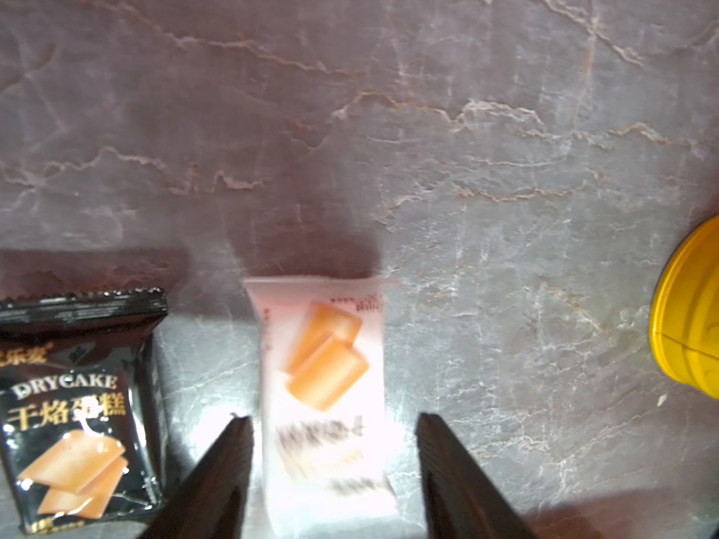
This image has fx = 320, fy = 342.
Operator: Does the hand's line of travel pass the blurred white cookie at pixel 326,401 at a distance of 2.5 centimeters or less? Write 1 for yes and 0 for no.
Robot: 1
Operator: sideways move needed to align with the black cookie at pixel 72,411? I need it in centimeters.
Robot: left: 8.0
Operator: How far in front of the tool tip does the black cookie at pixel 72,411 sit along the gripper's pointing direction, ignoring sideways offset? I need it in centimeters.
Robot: 0.5
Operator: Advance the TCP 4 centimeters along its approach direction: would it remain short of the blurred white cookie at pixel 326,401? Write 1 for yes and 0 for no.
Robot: 0
